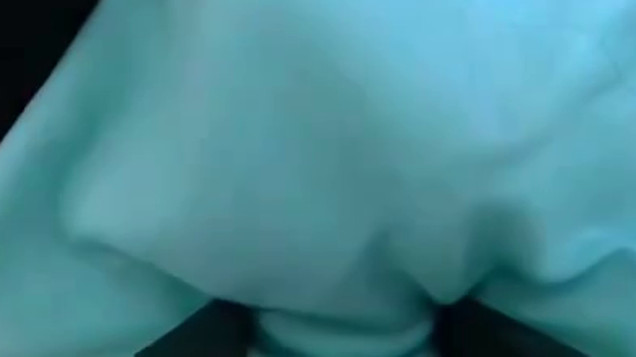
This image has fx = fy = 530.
If I'm looking through this camera, how far away is the surface at column 204, row 157 (inches)?
Answer: 3.2
how far away is the surface at column 630, row 232 from the camera in this shot
Measure in inches.
Answer: 3.4
need distance the surface at column 591, row 137 to the surface at column 630, row 232
Measure in inches.
Answer: 0.7
Work out how far the surface at column 543, row 124 is from the camera's viewpoint. Measure in inches.
Answer: 3.2
If I'm looking through this camera, how far away is the surface at column 392, row 284 (inches)?
Answer: 3.4
Can you estimate how far the surface at column 118, row 114 is from the surface at column 543, row 124 (inches)?
Answer: 2.7
what is distance between the surface at column 287, row 333 and the surface at column 392, row 284
Measure in inches.
Answer: 0.8
